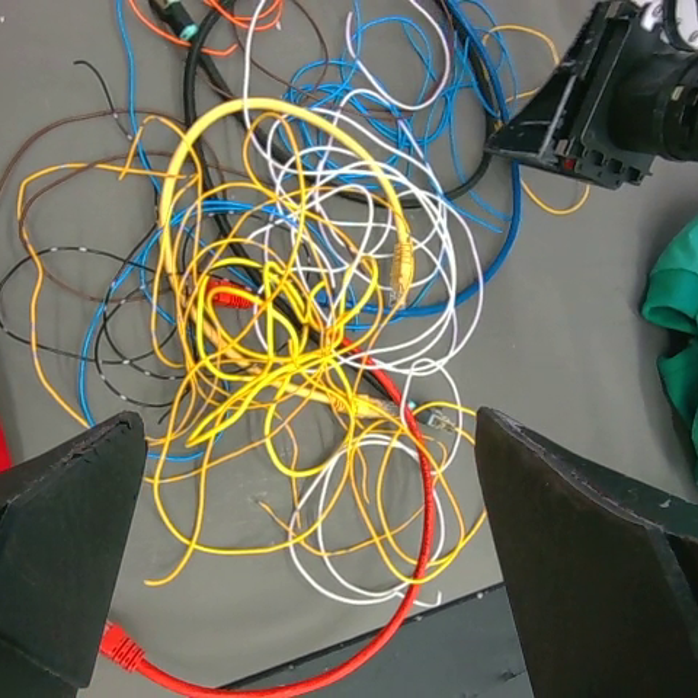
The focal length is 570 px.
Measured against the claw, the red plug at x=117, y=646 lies left.
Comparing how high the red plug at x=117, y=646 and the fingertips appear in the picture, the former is lower.
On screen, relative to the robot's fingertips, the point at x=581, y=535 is lower.
